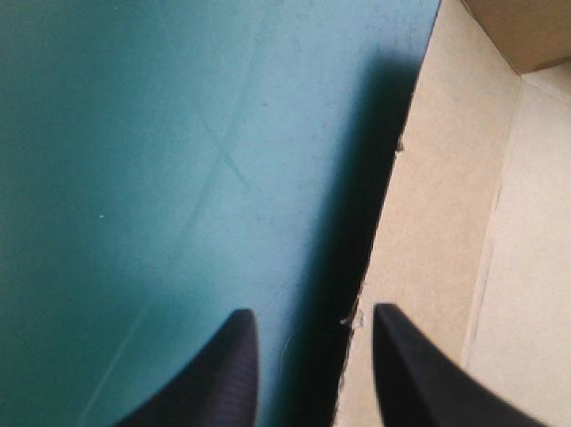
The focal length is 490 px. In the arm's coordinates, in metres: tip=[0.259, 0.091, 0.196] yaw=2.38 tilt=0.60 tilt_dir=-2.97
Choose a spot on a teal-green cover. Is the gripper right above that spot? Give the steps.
Teal-green cover: at (146, 150)
Spot straight below the gripper: (218, 308)
Error right in the image: about -0.033 m
Error up in the image: about 0.074 m
Image right, in the arm's axes = (cos(yaw), sin(yaw)) = (cos(2.38), sin(2.38)) = (-0.724, 0.690)
Image up, in the arm's axes = (-sin(yaw), cos(yaw)) = (-0.690, -0.724)
Move = error right * image right + error up * image up = -0.033 * (-0.724, 0.690) + 0.074 * (-0.690, -0.724) = (-0.027, -0.076) m
Goal = tip + move = (0.259, 0.091) + (-0.027, -0.076) = (0.232, 0.015) m
Distance to move = sqrt((-0.027)^2 + (-0.076)^2) = 0.081 m
Lined up (within 0.02 m)? 0.081 >= 0.02, so no
